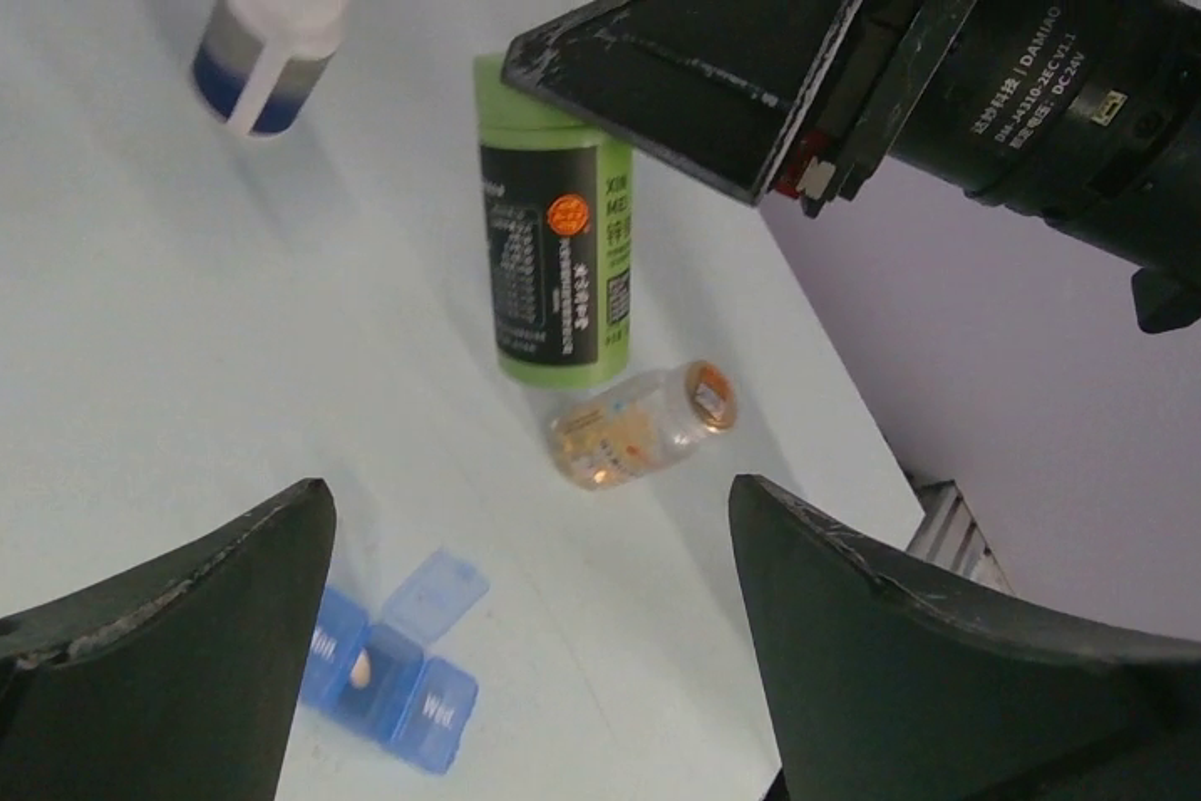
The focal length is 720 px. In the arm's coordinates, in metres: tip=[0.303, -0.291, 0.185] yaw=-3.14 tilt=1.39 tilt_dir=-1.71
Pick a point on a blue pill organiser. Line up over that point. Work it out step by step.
Blue pill organiser: at (411, 702)
Going straight down, the gripper lands at: (256, 621)
Error right in the picture: about 0.059 m
Error up in the picture: about -0.027 m
Picture right, in the arm's axes = (cos(yaw), sin(yaw)) = (cos(-3.14), sin(-3.14)) = (-1.000, -0.002)
Picture up, in the arm's axes = (-sin(yaw), cos(yaw)) = (0.002, -1.000)
Move = error right * picture right + error up * picture up = 0.059 * (-1.000, -0.002) + (-0.027) * (0.002, -1.000) = (-0.059, 0.027) m
New position = tip + move = (0.303, -0.291) + (-0.059, 0.027) = (0.244, -0.264) m
Length of the move = sqrt((-0.059)^2 + 0.027^2) = 0.065 m
Already lined up (within 0.02 m)? 0.065 >= 0.02, so no
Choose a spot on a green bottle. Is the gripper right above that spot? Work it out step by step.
Green bottle: at (555, 160)
Going straight down, the gripper lands at: (256, 621)
Error right in the picture: about 0.011 m
Error up in the picture: about 0.103 m
Picture right, in the arm's axes = (cos(yaw), sin(yaw)) = (cos(-3.14), sin(-3.14)) = (-1.000, -0.002)
Picture up, in the arm's axes = (-sin(yaw), cos(yaw)) = (0.002, -1.000)
Move = error right * picture right + error up * picture up = 0.011 * (-1.000, -0.002) + 0.103 * (0.002, -1.000) = (-0.011, -0.103) m
New position = tip + move = (0.303, -0.291) + (-0.011, -0.103) = (0.292, -0.394) m
Length of the move = sqrt((-0.011)^2 + (-0.103)^2) = 0.104 m
Lined up (within 0.02 m)? 0.104 >= 0.02, so no
